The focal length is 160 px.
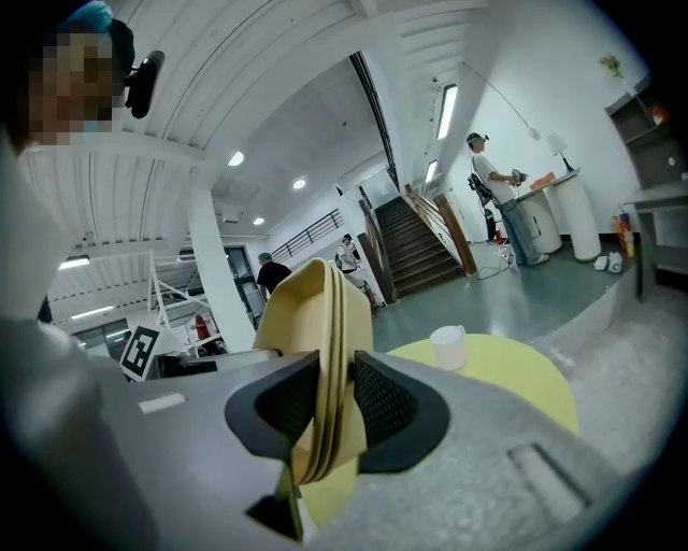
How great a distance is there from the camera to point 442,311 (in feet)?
5.092

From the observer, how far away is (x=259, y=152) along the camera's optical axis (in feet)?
14.145

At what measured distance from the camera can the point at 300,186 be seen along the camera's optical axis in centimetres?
665.3

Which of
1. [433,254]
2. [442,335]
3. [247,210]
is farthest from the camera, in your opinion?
[247,210]

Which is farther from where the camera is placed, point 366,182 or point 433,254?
point 366,182

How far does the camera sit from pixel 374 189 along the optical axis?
22.939ft

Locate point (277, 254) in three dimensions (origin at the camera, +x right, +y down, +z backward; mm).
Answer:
(-3364, -878, -8185)

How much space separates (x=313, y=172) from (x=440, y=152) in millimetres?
4995

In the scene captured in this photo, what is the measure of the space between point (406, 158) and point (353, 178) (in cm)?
493.2

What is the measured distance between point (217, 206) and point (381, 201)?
22.760 feet

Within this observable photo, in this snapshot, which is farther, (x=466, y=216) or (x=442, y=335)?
(x=466, y=216)

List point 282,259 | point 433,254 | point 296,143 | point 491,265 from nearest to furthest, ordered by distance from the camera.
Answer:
point 491,265 < point 433,254 < point 296,143 < point 282,259

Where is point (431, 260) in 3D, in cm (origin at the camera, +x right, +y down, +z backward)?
(162.9, -18.5, -271.9)

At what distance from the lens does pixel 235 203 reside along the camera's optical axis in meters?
5.997

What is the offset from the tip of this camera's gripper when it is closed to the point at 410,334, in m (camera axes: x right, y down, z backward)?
(0.680, 0.568, -1.363)

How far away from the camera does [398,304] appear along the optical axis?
244.1 cm

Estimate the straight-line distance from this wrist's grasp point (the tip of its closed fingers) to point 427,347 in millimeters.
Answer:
512

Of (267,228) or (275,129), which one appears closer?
(275,129)

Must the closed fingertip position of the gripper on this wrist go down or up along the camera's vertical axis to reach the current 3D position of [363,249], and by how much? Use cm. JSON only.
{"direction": "up", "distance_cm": 41.3}

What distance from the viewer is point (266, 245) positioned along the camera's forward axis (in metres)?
8.439

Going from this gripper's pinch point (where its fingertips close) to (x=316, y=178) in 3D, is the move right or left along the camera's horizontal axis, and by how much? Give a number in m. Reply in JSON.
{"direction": "left", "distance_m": 1.109}

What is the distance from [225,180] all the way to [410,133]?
19.730ft

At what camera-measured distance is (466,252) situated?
1.996 metres

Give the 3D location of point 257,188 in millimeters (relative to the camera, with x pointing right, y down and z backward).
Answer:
(-3476, -3395, -5836)

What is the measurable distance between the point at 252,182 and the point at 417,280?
21.682 feet

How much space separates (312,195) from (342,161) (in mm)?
2269

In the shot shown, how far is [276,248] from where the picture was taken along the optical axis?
8.160 meters
